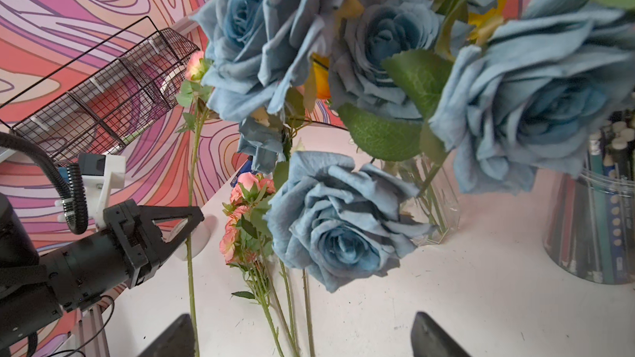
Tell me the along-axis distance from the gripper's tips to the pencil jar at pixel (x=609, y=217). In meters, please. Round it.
0.13
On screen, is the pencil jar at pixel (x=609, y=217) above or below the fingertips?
above
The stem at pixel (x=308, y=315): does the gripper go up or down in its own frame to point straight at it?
down
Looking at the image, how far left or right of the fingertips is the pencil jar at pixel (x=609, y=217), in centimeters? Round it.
right by 27
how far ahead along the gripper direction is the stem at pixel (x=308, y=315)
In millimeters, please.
209
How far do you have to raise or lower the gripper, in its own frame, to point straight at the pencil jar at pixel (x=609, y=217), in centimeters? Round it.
down by 4
